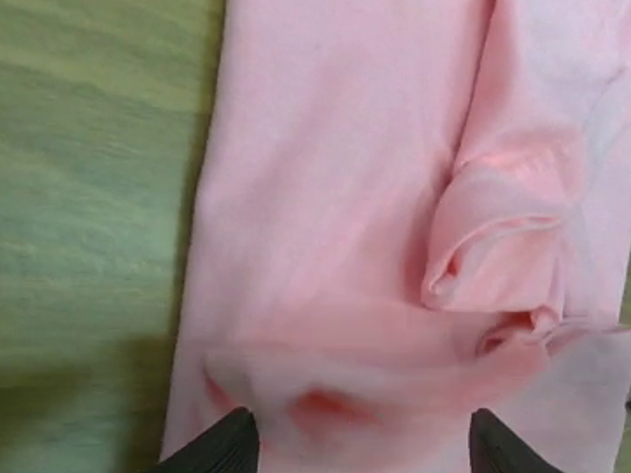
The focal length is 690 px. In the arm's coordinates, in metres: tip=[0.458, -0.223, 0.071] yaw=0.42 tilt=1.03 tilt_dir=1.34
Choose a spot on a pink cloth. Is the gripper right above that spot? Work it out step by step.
Pink cloth: pixel (444, 74)
Spot straight below the gripper: (235, 382)
Error right in the image ≈ 0.081 m
Error up in the image ≈ 0.092 m
Image right, in the arm's axes = (cos(yaw), sin(yaw)) = (cos(0.42), sin(0.42)) = (0.913, 0.408)
Image up, in the arm's axes = (-sin(yaw), cos(yaw)) = (-0.408, 0.913)
Move = error right × image right + error up × image up = 0.081 × (0.913, 0.408) + 0.092 × (-0.408, 0.913) = (0.036, 0.117) m
New position = tip + move = (0.458, -0.223) + (0.036, 0.117) = (0.494, -0.106) m
Distance to move = √(0.036² + 0.117²) = 0.122 m
Lined up (within 0.02 m)? 0.122 ≥ 0.02, so no
